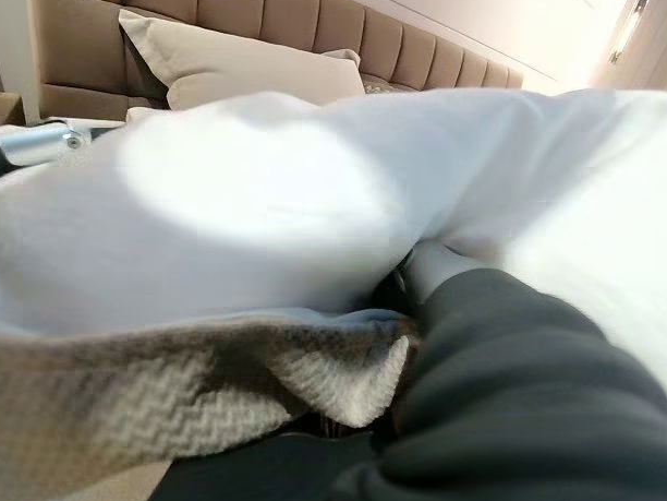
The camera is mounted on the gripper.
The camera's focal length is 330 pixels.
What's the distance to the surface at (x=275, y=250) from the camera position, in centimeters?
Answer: 7.7cm.
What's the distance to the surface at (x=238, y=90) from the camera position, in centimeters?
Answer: 83.2cm.
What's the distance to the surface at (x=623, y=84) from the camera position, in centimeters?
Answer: 198.4cm.
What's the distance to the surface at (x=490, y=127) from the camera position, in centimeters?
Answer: 8.5cm.
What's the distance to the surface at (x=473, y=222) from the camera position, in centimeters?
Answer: 8.8cm.
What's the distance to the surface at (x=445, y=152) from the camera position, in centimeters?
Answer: 8.4cm.
